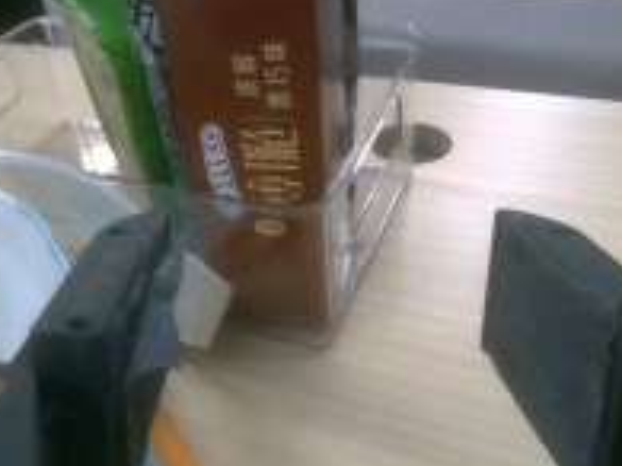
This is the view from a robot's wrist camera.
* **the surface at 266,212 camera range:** 26.1 centimeters
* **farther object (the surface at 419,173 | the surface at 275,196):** The surface at 419,173
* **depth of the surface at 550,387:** 8.8 centimeters
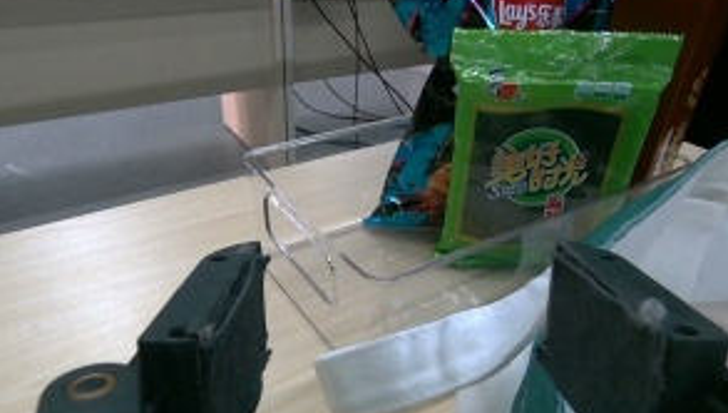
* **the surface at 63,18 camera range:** 130.8 centimeters
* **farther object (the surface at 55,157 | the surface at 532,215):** The surface at 55,157
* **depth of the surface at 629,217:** 17.6 centimeters
